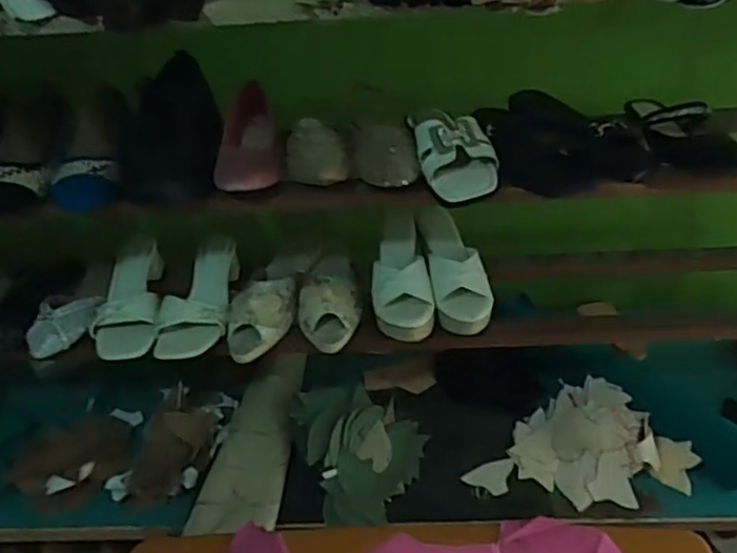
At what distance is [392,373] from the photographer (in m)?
1.184

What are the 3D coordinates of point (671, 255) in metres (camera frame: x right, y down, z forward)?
(0.554, -0.038, 1.203)

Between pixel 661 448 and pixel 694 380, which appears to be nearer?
pixel 661 448

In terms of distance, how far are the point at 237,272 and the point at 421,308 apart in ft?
1.031

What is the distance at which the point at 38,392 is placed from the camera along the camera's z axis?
126.4cm

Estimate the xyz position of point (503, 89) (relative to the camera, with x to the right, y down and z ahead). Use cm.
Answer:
(21.2, -29.3, 104.6)

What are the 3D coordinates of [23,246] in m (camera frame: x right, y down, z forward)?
(-0.551, -0.048, 1.107)

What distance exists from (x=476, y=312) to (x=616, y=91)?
433 millimetres

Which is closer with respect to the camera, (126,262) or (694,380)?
(126,262)

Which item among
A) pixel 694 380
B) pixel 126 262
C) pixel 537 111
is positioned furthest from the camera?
pixel 694 380

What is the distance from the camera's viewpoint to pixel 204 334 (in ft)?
3.108

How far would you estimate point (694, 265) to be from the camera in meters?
1.183

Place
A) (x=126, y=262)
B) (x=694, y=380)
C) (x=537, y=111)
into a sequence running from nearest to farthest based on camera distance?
(x=537, y=111) < (x=126, y=262) < (x=694, y=380)

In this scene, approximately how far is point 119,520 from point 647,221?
1021 millimetres

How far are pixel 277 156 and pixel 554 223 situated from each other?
64.7 cm

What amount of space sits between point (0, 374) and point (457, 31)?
100.2 cm

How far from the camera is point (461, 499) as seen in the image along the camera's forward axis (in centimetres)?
113.7

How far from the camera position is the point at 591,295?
128.5 cm

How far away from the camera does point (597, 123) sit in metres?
0.796

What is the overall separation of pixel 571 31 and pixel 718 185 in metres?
0.365

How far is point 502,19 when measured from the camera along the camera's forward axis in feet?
3.286

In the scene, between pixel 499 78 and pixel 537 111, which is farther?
pixel 499 78

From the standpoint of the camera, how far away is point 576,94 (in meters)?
1.048
